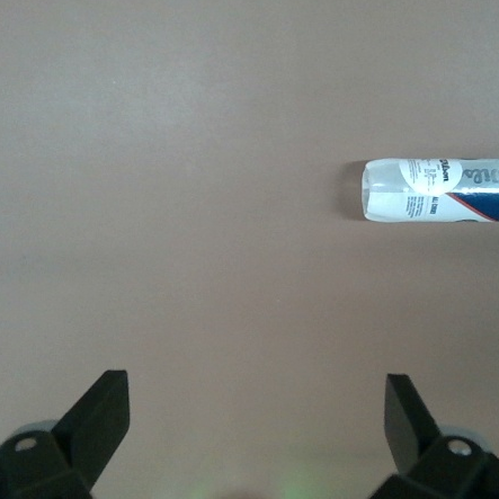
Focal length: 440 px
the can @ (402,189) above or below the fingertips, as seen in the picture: above
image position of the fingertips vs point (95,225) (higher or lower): lower
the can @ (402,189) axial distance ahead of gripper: 32.9cm
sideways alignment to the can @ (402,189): 14.0cm right
